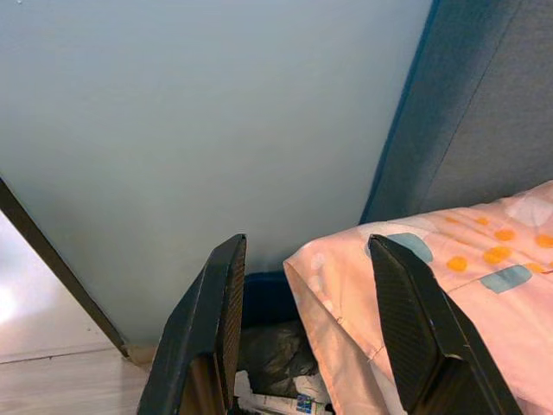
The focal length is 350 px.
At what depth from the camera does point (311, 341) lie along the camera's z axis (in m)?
0.338

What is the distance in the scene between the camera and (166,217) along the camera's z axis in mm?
466

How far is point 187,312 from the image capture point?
7.6 cm

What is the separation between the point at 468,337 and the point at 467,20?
282 mm

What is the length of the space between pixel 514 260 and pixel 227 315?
10.83 inches

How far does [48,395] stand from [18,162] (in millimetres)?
605

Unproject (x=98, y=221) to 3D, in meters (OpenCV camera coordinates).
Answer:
(-0.229, 0.023, 0.451)

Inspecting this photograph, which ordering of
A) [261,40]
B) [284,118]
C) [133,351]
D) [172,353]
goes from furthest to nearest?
[133,351] > [284,118] > [261,40] > [172,353]

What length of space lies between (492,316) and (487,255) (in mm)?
59

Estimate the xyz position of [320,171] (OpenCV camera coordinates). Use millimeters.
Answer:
(57, -41, 451)

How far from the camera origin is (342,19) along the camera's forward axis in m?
0.311

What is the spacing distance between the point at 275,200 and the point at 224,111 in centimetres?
15.5

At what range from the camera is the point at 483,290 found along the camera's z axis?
24.8 centimetres

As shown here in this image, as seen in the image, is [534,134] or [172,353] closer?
[172,353]

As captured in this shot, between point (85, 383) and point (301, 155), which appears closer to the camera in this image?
point (301, 155)

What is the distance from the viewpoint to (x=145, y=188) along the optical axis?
16.64 inches

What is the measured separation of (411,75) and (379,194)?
0.158 metres

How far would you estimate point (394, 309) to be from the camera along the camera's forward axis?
90 millimetres

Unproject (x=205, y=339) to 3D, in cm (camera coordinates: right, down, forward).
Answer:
(-1.4, 2.7, 6.9)

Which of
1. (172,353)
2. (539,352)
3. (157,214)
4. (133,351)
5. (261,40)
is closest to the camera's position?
(172,353)

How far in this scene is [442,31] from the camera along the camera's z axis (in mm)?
299

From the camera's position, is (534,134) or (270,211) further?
(270,211)

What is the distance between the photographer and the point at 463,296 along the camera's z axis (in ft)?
0.814
